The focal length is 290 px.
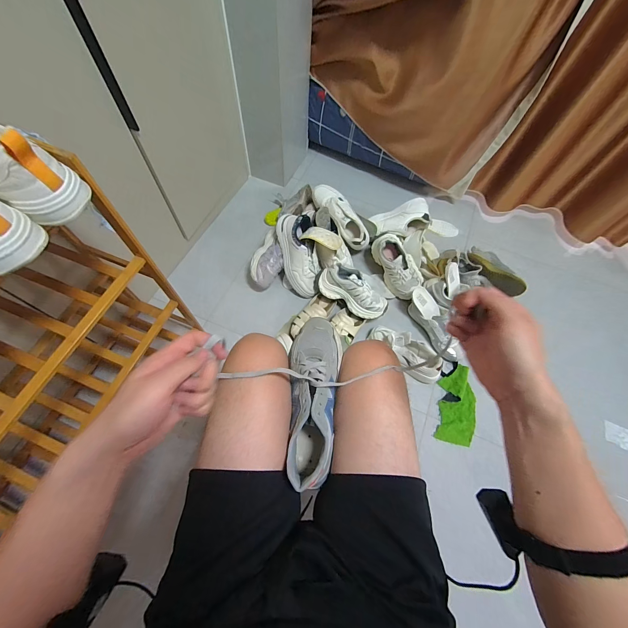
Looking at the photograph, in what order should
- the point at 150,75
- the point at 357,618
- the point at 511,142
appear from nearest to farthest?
the point at 357,618
the point at 150,75
the point at 511,142

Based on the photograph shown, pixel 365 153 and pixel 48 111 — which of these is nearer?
pixel 48 111

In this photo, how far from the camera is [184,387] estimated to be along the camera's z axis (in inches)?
12.21

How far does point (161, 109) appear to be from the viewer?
83.0 centimetres

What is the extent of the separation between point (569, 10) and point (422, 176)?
0.579 meters

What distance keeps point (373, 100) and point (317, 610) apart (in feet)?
4.700

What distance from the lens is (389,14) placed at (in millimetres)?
910

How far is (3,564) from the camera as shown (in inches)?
9.39

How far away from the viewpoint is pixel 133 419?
0.262 metres

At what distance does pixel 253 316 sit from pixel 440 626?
35.46 inches

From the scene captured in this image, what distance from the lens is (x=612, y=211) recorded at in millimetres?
1202

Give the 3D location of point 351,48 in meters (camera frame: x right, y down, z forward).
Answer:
(0.135, -0.948, 1.047)

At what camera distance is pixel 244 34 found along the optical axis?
93.9 cm

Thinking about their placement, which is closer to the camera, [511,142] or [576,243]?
[511,142]

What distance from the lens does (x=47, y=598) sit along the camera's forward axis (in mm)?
253

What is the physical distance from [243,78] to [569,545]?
55.65 inches

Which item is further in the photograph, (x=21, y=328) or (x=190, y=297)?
(x=190, y=297)

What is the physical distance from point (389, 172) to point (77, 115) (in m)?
1.213

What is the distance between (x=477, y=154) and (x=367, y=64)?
1.736 ft

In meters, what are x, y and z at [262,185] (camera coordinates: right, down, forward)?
(-0.241, -0.603, 1.378)

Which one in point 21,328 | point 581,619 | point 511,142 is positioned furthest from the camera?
point 511,142

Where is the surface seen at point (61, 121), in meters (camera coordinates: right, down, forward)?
(-0.610, -0.466, 0.709)

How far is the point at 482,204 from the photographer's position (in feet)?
4.647
